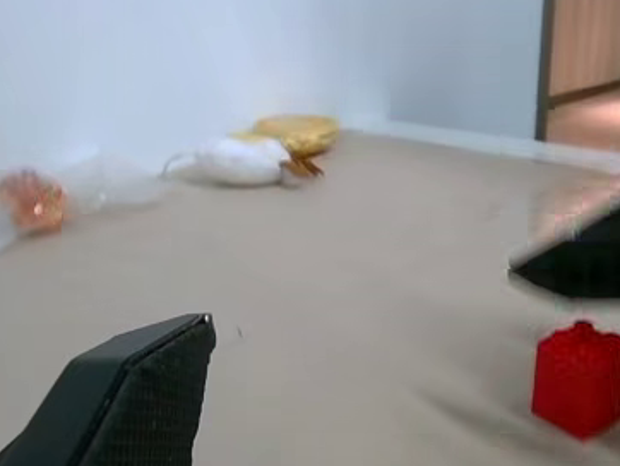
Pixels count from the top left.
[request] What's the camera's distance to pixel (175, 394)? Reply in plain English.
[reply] The depth of pixel (175, 394) is 8.5 cm.
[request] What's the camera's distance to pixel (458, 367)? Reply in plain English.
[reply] The depth of pixel (458, 367) is 33.2 cm.
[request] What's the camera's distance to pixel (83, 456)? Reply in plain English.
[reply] The depth of pixel (83, 456) is 6.5 cm.
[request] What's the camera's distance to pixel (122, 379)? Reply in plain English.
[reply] The depth of pixel (122, 379) is 7.6 cm.
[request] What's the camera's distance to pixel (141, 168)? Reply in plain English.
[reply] The depth of pixel (141, 168) is 75.9 cm.
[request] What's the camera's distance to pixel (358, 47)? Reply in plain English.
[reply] The depth of pixel (358, 47) is 90.2 cm.
